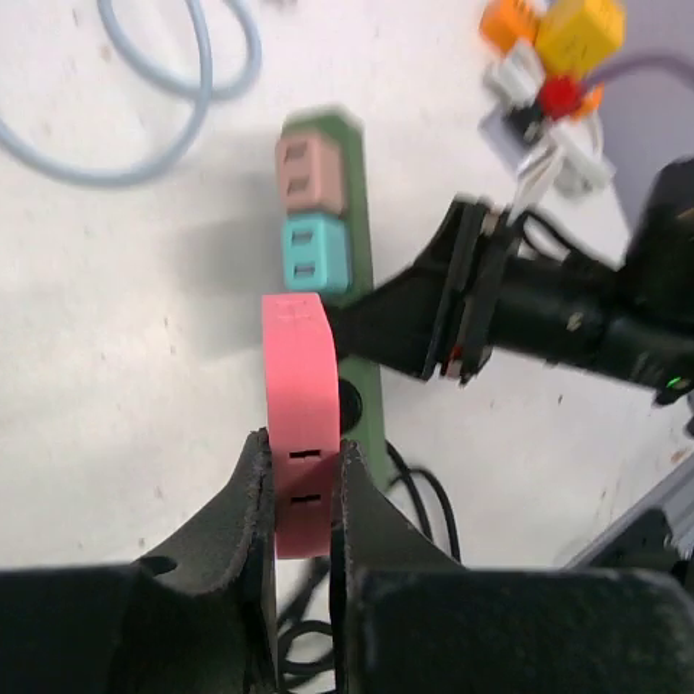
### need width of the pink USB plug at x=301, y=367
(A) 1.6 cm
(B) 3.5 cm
A

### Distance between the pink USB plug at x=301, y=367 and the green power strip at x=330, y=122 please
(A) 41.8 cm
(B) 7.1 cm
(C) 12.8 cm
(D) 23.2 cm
D

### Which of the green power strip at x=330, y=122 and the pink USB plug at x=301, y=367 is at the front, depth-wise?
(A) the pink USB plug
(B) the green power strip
A

